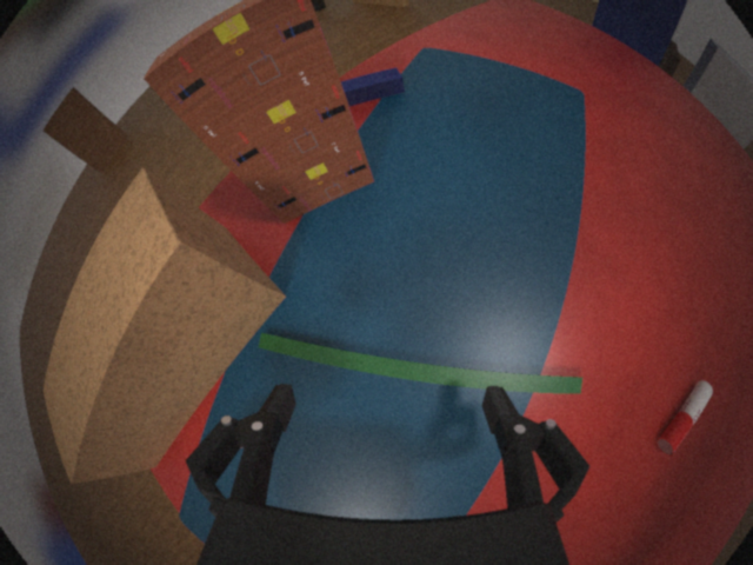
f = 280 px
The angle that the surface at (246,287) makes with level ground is 90°.
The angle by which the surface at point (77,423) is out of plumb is 90°.
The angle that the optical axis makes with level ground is 71°.
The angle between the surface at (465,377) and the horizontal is 0°.
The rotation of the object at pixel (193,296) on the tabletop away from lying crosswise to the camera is 48°.
